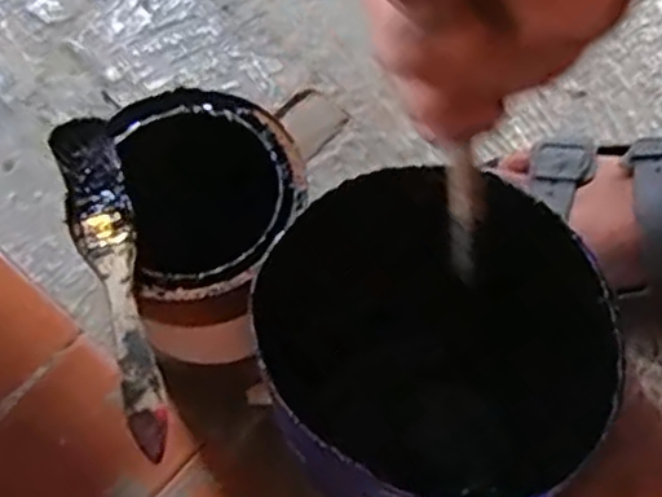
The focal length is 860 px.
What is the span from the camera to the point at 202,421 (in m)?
0.490

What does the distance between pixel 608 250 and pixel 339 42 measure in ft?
0.811

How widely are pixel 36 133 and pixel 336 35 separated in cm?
21.5

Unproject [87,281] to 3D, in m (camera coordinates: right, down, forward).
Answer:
(-0.151, 0.021, 0.537)

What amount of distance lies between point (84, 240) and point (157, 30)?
0.272m

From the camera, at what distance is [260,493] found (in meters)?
0.475

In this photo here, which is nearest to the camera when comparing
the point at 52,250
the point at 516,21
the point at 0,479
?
the point at 516,21

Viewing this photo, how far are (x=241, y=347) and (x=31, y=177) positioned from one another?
0.207 meters

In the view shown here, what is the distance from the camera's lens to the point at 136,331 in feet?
1.190

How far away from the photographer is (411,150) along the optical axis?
1.869 ft

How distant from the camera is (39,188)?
566mm

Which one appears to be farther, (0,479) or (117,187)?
(0,479)

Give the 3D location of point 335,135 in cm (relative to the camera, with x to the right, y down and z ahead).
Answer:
(0.3, -7.4, 57.5)

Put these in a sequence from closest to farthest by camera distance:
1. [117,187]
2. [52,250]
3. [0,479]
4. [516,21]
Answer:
[516,21]
[117,187]
[0,479]
[52,250]

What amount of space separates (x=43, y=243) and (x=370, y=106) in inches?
9.03

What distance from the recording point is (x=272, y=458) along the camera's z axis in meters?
0.485

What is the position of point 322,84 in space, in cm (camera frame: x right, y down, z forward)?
(-0.5, -11.0, 59.3)

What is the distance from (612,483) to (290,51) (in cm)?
37.4

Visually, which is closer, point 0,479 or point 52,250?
point 0,479

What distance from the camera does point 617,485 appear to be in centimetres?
36.0

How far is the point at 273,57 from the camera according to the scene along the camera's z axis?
606 mm

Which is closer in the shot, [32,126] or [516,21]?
[516,21]

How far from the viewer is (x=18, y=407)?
500mm
